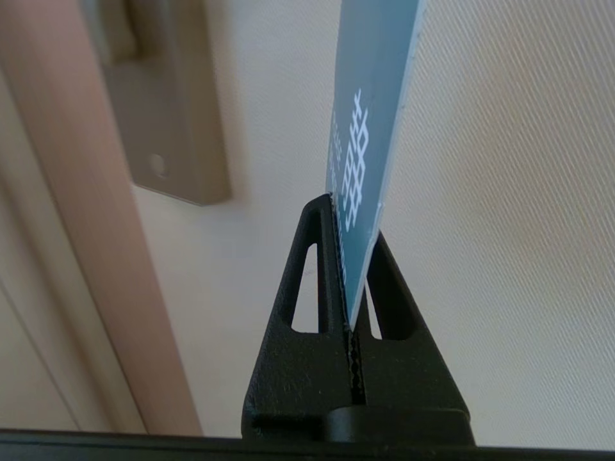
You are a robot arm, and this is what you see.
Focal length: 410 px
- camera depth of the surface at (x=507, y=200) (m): 0.149
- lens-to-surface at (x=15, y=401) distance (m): 0.585
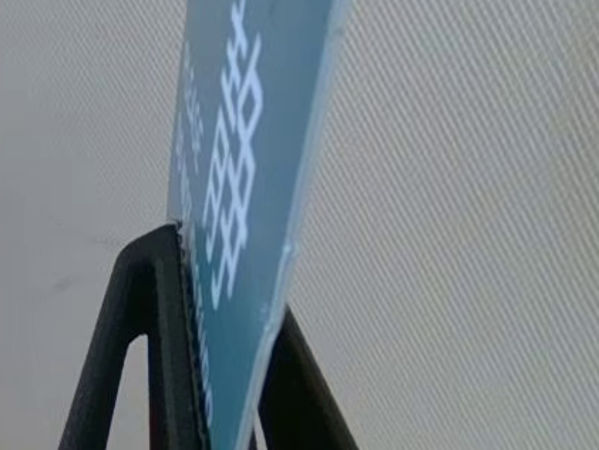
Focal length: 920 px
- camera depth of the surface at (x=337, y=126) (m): 0.194
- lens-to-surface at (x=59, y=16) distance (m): 0.210
